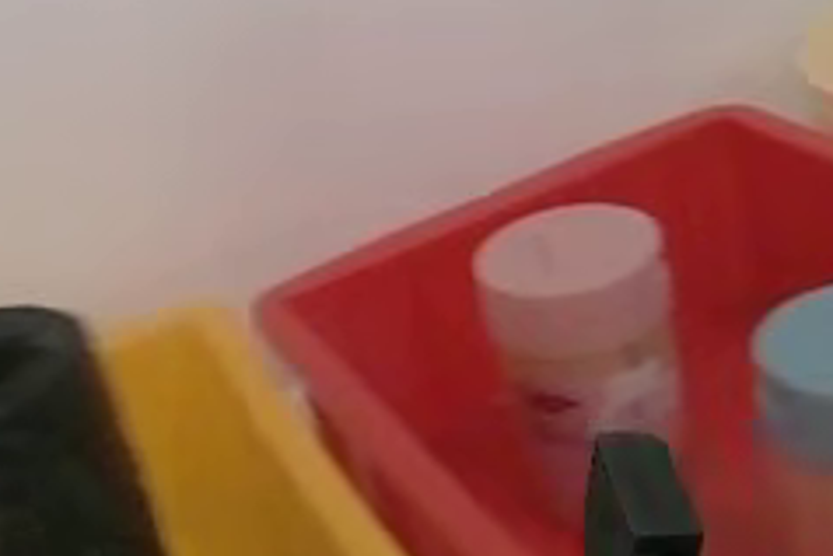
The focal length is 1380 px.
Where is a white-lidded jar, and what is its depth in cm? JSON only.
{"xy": [572, 278], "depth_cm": 35.8}
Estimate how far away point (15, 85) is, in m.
0.466
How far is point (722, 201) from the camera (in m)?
0.457
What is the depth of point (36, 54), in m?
0.465
